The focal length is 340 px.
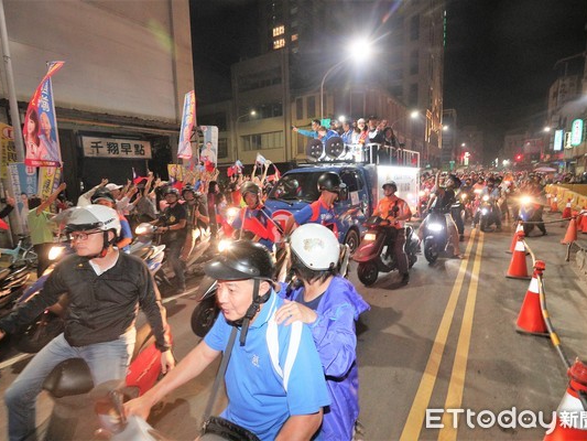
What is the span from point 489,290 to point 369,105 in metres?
36.8

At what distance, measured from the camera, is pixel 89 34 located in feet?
51.3

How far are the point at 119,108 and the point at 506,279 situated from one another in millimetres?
17925

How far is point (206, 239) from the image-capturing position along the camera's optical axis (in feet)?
26.0

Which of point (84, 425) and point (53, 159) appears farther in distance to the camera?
point (53, 159)

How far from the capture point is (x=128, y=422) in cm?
155

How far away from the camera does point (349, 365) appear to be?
1.93m

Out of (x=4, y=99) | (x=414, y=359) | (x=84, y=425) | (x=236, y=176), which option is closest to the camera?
(x=84, y=425)

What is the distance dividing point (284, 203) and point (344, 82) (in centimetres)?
3517

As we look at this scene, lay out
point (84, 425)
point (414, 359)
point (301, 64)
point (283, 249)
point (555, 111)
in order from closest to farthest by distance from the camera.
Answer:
point (84, 425) < point (414, 359) < point (283, 249) < point (301, 64) < point (555, 111)

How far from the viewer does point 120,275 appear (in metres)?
2.75

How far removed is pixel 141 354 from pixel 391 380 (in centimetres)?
266

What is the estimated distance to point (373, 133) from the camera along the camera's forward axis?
10541 mm

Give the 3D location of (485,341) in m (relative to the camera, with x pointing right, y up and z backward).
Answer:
(2.66, -1.67, -4.65)

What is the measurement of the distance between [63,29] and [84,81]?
6.89ft

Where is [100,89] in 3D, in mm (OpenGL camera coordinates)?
(-9164, 6213, -16143)

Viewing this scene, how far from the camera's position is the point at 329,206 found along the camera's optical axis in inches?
250

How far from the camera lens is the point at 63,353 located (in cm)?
262

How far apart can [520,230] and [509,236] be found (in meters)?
5.04

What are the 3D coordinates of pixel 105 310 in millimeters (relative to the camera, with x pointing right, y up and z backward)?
(-1491, -711, -2687)

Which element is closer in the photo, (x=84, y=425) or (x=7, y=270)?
(x=84, y=425)

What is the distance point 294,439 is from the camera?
4.93ft

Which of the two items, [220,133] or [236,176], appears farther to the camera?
[220,133]
